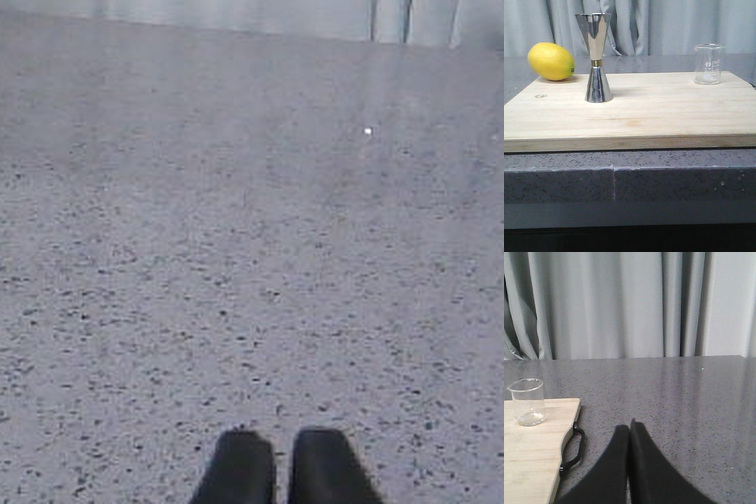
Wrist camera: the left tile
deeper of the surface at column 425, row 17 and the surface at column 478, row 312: The surface at column 425, row 17.
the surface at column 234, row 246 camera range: 0.416m.
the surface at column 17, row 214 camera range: 0.430m.
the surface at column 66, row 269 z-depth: 0.388m.
